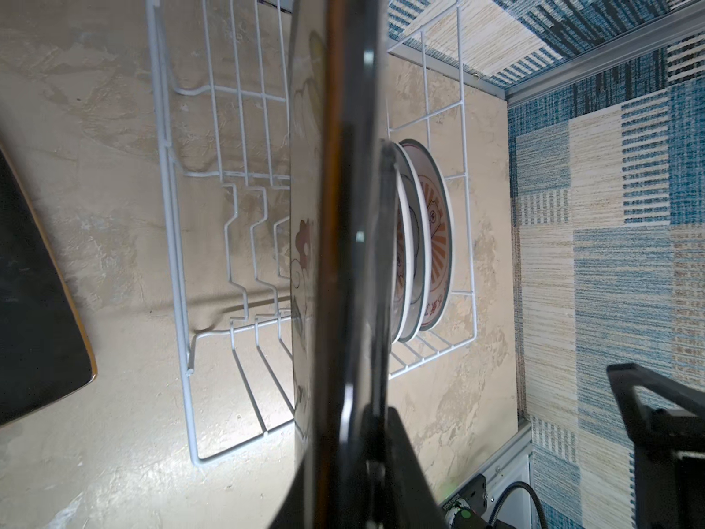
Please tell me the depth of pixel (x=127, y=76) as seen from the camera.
27.2 cm.
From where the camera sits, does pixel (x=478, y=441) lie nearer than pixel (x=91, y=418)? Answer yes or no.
No.
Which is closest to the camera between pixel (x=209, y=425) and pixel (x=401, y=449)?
Pixel (x=401, y=449).
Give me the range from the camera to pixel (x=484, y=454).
60.7 cm.
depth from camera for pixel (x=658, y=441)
17.6 cm.
